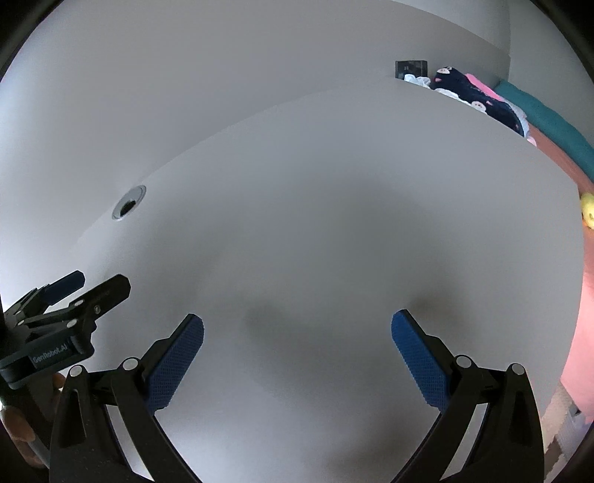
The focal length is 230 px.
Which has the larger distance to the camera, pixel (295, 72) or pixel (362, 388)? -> pixel (295, 72)
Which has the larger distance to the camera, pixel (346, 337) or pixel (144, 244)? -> pixel (144, 244)
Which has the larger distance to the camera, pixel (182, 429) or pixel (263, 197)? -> pixel (263, 197)
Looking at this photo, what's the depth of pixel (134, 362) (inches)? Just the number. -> 2.4
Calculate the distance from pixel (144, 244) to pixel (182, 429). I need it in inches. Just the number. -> 7.0
